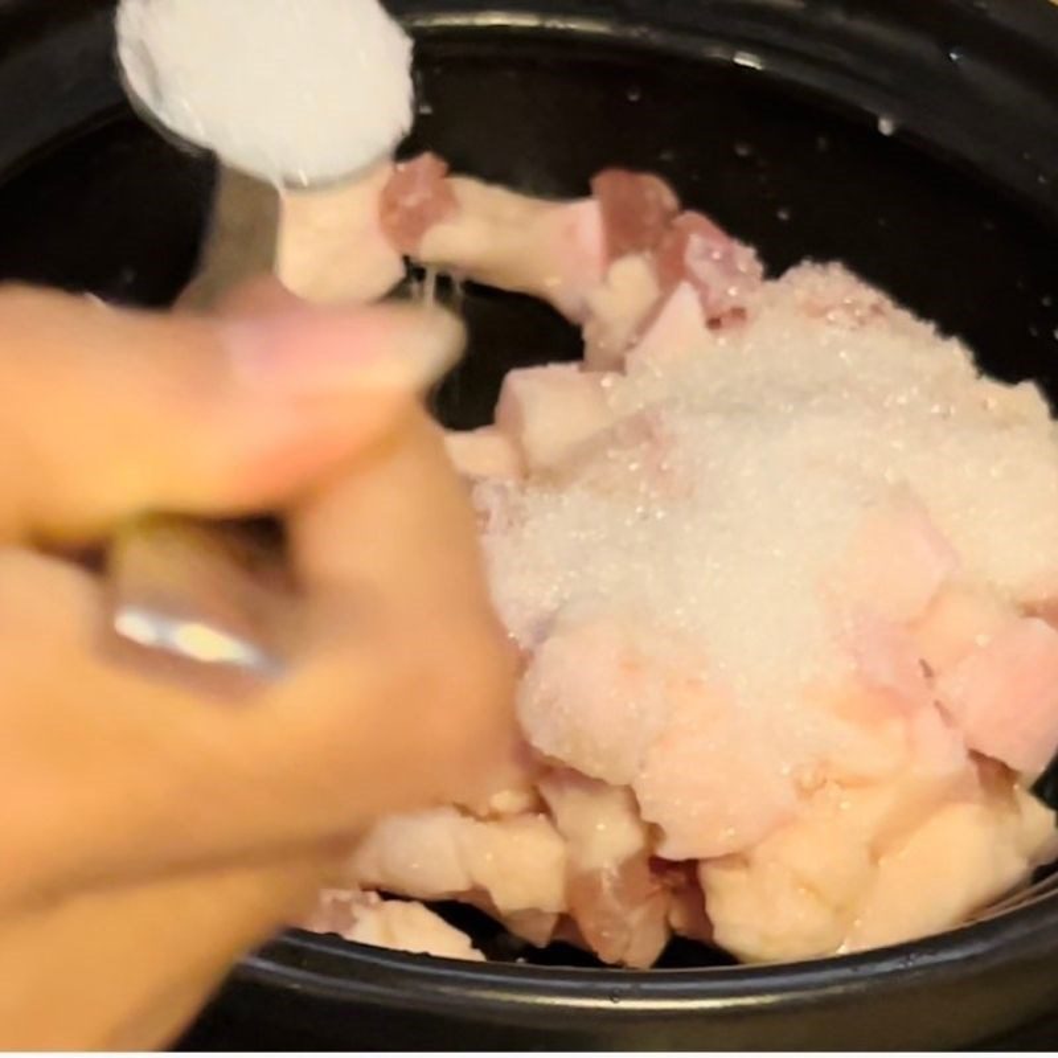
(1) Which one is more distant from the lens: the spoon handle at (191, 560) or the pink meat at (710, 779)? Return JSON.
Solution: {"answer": "pink meat"}
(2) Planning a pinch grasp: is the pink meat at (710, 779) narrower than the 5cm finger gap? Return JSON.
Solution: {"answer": true}
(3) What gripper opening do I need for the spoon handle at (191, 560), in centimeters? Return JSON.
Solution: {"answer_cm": 1.6}
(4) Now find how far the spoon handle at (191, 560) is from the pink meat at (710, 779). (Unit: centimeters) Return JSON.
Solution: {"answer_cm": 17.7}
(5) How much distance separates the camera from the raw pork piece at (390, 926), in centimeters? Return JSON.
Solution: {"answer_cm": 44.8}
